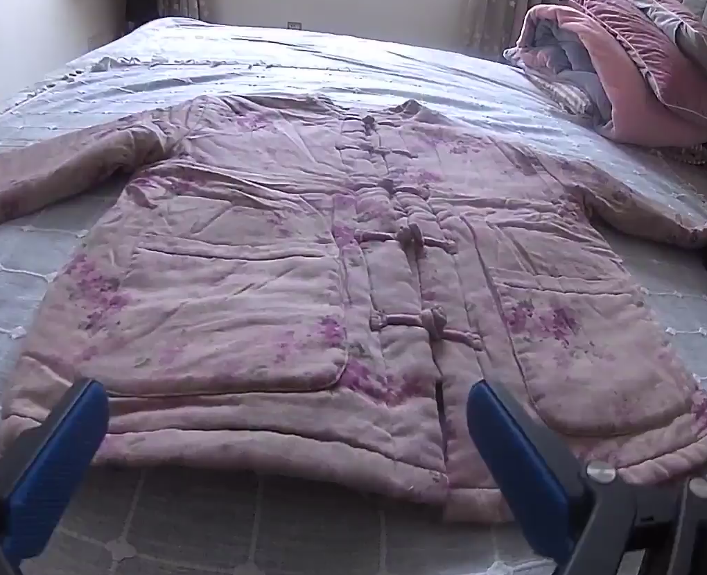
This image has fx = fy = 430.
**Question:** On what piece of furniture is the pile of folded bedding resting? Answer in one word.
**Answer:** Bed

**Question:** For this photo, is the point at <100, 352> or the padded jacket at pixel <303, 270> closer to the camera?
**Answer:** The point at <100, 352>.

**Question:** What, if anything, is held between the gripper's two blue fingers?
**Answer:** Nothing is held between the gripper's fingers.

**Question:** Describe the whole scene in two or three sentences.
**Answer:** A pink, quilted garment with purple flowers and knotted fastenings is spread out flat, with its sleeves stretched to either side. It lies on a bed with a pale cover, and a heap of pink and grey bedding sits at the upper right. Two blue gripper fingers reach in from the lower corners, and patterned curtains hang in the background.

